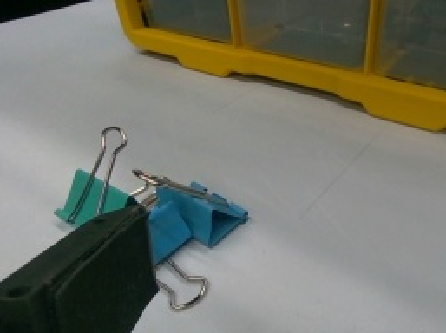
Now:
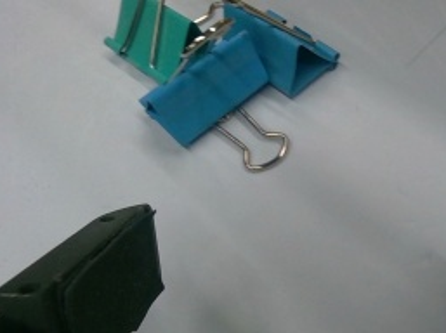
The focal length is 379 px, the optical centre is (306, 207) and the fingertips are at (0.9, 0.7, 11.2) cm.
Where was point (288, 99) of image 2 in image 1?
[208, 249]
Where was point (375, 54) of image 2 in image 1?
[277, 209]
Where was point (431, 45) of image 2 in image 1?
[319, 200]
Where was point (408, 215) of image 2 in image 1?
out of view
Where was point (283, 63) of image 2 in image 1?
[202, 221]
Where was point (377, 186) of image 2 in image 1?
[280, 312]
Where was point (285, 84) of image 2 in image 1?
[205, 237]
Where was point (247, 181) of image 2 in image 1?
[171, 318]
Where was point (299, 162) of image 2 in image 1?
[216, 298]
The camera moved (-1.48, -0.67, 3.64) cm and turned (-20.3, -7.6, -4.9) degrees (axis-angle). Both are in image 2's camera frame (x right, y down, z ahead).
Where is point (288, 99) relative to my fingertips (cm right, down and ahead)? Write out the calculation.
Match in image 1: (208, 249)
Lens distortion: small
Without the rotation = (208, 249) rotated by (20.3, 7.6, 4.9) degrees = (261, 107)
Shift in x = 261 - 288 = -27 px
Pixels from centre = 261 - 306 = -45 px
Depth = (focal length * move right - pixels from centre * move ahead) / shift = (379 * (-1.48) - (-45) * 3.64) / (-27) = (-560.92 - (-163.8)) / (-27) = -397.12 / (-27) = 14.7 cm
Right of the camera = (x - centre x) * depth / focal length = (288 - 306) * 14.7 / 379 = -0.7 cm
Down from the camera = (y - centre y) * depth / focal length = (99 - 207) * 14.7 / 379 = -4.2 cm
Offset = (right, down, depth) - fingertips = (-0.7, -4.2, 14.7) - (0.9, 0.7, 11.2) = (-1.6, -4.9, 3.5) cm
Between the fingers? no
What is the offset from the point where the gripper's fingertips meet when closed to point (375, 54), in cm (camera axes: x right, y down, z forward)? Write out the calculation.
Match in image 1: (277, 209)
Lens distortion: small
Without the rotation = (277, 209) rotated by (20.3, 7.6, 4.9) degrees = (334, 69)
Shift in x = 334 - 375 = -41 px
Pixels from centre = 334 - 306 = 28 px
Depth = (focal length * move right - pixels from centre * move ahead) / shift = (379 * (-1.48) - 28 * 3.64) / (-41) = (-560.92 - 101.92) / (-41) = -662.84 / (-41) = 16.2 cm
Right of the camera = (x - centre x) * depth / focal length = (375 - 306) * 16.2 / 379 = 2.9 cm
Down from the camera = (y - centre y) * depth / focal length = (54 - 207) * 16.2 / 379 = -6.5 cm
Offset = (right, down, depth) - fingertips = (2.9, -6.5, 16.2) - (0.9, 0.7, 11.2) = (2.0, -7.2, 5.0) cm
Between the fingers? no
